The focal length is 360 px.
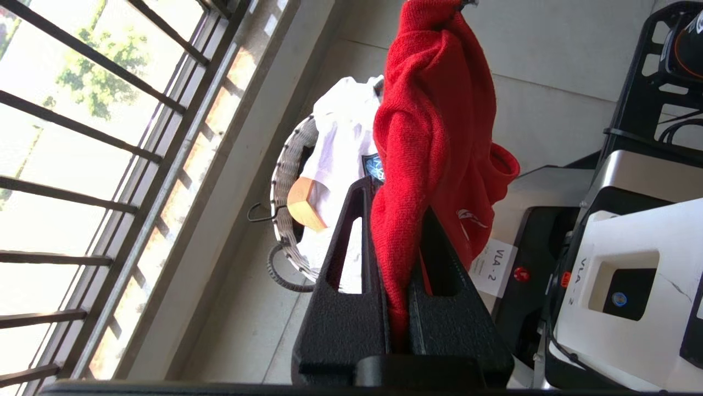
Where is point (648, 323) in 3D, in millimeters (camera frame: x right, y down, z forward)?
(224, 89, 265)

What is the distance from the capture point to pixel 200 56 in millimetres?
817

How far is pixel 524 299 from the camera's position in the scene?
652mm

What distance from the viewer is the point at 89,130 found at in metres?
0.66

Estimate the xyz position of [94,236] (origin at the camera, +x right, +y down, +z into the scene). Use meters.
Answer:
(-0.582, 0.070, 0.803)

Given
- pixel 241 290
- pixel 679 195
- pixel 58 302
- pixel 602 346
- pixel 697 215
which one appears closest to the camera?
pixel 697 215

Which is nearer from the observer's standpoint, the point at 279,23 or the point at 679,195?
the point at 679,195

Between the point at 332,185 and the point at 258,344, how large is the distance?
58.2 centimetres

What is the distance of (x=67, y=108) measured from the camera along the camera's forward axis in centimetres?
64.9

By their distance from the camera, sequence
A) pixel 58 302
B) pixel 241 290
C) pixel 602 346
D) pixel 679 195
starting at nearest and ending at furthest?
pixel 602 346, pixel 679 195, pixel 58 302, pixel 241 290

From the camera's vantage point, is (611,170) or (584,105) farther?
(584,105)

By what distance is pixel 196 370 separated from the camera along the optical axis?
1049 mm

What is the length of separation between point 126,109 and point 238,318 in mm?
631

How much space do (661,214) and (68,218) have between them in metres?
0.95

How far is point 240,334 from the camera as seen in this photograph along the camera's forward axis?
3.402 ft

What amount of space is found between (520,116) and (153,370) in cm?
119.1

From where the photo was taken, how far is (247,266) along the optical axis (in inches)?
42.33

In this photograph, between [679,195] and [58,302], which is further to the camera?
[58,302]

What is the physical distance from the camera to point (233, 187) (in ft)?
3.19

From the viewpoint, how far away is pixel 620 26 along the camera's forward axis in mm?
931

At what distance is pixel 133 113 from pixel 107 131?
7.1 centimetres

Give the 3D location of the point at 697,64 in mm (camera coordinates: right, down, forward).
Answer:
(423, -173, 432)

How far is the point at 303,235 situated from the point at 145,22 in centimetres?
54.7
